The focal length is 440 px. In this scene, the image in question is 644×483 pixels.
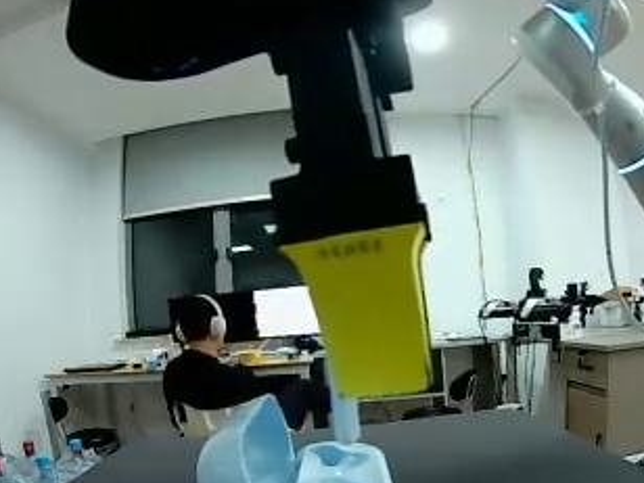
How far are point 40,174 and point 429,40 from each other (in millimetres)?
2589

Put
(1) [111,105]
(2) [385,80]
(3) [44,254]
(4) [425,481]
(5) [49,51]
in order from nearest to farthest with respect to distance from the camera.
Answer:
1. (2) [385,80]
2. (4) [425,481]
3. (5) [49,51]
4. (3) [44,254]
5. (1) [111,105]

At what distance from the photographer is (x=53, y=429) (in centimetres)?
213.7

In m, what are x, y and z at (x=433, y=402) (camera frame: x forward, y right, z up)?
(2.349, 0.647, -0.911)

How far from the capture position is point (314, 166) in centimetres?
8.0

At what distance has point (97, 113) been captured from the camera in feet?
9.058

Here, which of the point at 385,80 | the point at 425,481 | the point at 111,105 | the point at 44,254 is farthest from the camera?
the point at 111,105

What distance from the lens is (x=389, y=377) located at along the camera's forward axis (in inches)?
3.39

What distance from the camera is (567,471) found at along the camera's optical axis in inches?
14.31

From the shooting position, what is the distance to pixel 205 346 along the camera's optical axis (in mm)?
1722

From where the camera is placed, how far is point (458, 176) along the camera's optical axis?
3099mm

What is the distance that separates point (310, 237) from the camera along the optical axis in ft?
0.259

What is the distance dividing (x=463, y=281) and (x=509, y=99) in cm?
141.1

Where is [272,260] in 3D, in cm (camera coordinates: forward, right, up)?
(319.8, -35.7, -13.3)

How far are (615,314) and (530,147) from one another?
135.4 cm

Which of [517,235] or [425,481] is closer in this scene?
[425,481]

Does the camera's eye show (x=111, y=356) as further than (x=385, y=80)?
Yes

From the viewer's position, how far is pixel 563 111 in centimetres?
292.4

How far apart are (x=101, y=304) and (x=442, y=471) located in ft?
10.491

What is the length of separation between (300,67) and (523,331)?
2.285 meters

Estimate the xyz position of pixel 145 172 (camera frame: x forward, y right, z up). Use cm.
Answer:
(329.2, -139.0, 59.4)

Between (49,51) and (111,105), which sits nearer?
(49,51)

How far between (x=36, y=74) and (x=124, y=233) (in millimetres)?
1505
